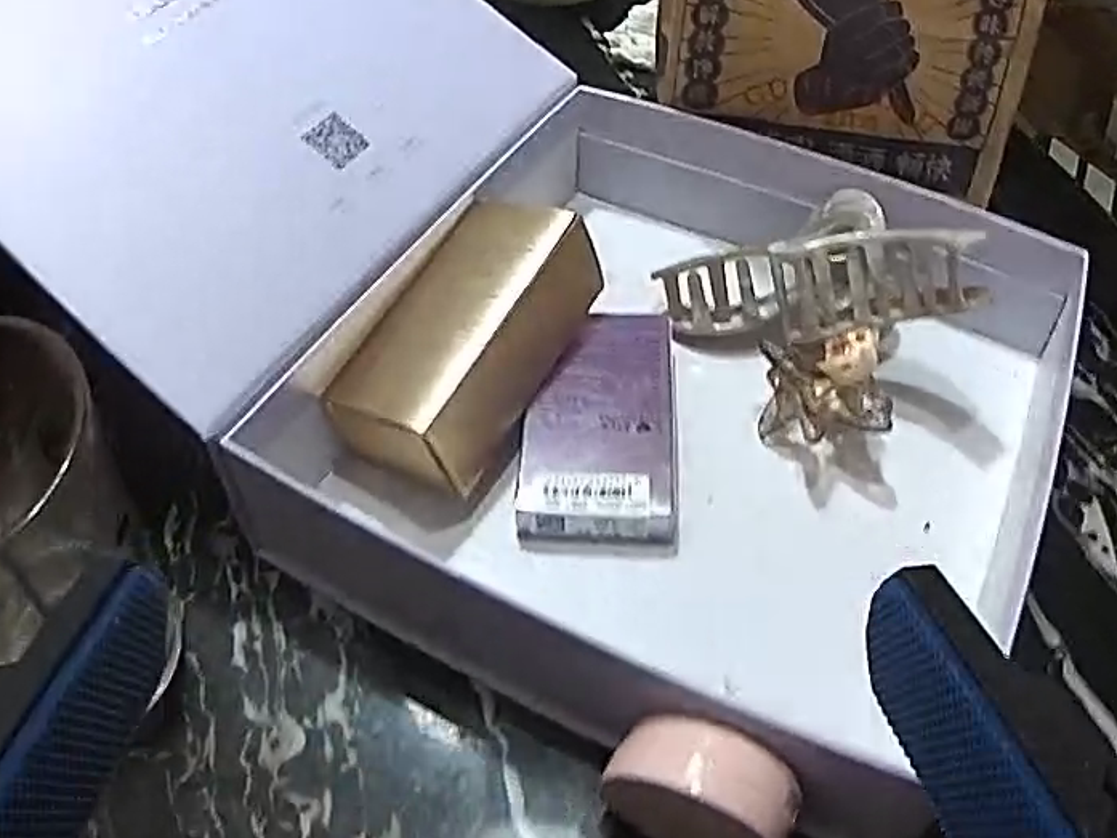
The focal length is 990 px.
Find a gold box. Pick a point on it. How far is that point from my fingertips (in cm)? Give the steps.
Where the fingertips would meet: at (506, 554), depth: about 13.1 cm
Gold box: at (435, 396), depth: about 29.5 cm
Ahead = object depth - fingertip depth = 29.5 - 13.1 = 16.4 cm
Right of the fingertips: about -2.2 cm
Down from the fingertips: about -0.5 cm
Total distance = sqrt(ahead^2 + right^2 + down^2) = sqrt(16.4^2 + (-2.2)^2 + (-0.5)^2) = 16.6 cm
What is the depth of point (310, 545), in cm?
28.1
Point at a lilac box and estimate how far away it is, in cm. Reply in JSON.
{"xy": [212, 106], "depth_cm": 32.4}
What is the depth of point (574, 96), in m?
0.401
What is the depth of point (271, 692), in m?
0.274
